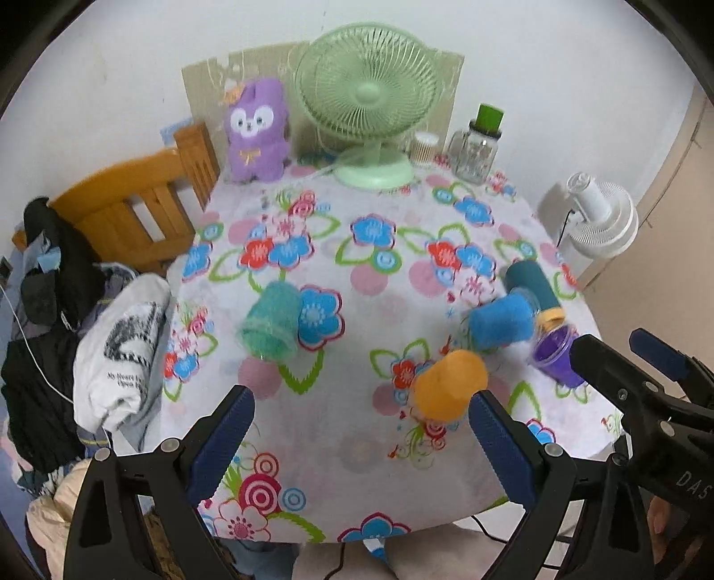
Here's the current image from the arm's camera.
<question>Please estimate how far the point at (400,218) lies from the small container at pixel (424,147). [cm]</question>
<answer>21.7</answer>
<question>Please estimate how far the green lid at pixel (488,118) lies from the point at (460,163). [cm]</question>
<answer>12.9</answer>
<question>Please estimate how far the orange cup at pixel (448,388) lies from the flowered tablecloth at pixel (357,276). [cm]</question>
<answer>21.5</answer>
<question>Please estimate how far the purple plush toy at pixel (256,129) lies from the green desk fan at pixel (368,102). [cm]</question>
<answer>24.1</answer>
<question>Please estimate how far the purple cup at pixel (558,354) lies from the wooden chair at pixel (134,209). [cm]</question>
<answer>99.7</answer>
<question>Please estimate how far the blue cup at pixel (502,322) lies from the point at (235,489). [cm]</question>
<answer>37.4</answer>
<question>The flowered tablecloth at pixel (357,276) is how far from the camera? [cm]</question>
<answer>39.2</answer>
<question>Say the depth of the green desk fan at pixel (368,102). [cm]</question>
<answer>30.8</answer>
